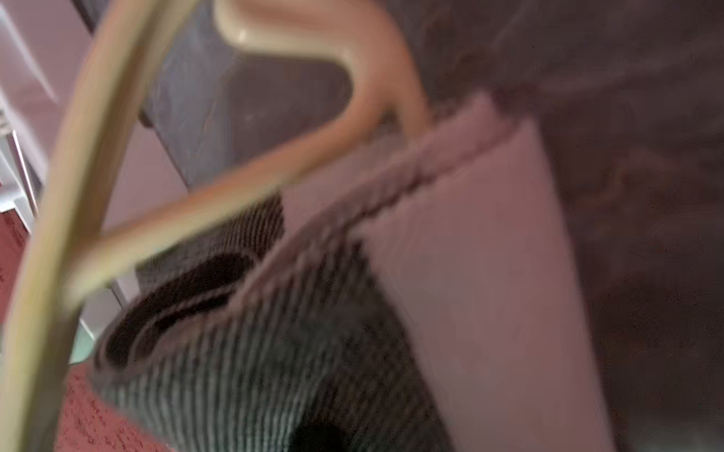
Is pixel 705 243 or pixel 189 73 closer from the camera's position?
pixel 705 243

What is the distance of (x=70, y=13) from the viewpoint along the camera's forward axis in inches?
5.53

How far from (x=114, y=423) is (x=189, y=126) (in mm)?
747

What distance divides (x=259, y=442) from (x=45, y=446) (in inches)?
1.77

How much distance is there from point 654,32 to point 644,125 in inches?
0.40

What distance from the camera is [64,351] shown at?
64 mm

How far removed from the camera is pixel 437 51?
0.07 m

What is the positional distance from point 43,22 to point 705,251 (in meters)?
0.21

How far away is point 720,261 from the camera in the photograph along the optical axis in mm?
54

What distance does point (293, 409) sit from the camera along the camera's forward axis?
69 mm

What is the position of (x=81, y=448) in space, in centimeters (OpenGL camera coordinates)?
(-50.8, -37.7, -58.1)

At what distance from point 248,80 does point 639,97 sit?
0.271ft

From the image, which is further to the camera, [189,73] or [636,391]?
[189,73]

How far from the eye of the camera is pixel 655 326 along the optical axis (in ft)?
0.20

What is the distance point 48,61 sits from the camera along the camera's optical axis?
0.427ft

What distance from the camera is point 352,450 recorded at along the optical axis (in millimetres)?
74

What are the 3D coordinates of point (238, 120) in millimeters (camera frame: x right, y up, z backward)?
(-38, 30, -108)

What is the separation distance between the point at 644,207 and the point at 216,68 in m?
0.10

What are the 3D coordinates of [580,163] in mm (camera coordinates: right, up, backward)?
(31, 8, -59)

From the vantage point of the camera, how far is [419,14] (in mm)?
65
